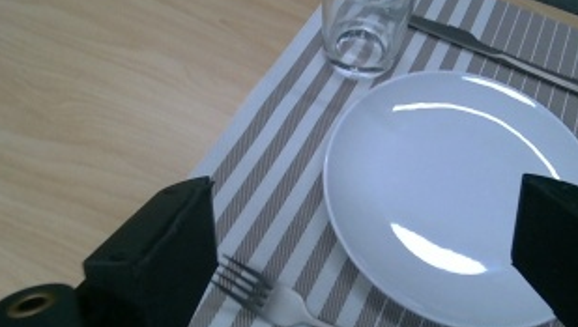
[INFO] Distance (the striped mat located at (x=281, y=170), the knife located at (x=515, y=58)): 9 inches
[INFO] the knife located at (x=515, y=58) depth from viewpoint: 14 inches
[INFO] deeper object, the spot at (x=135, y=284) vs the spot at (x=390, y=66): the spot at (x=390, y=66)
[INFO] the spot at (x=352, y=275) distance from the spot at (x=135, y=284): 9 inches
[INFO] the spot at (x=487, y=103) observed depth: 12 inches
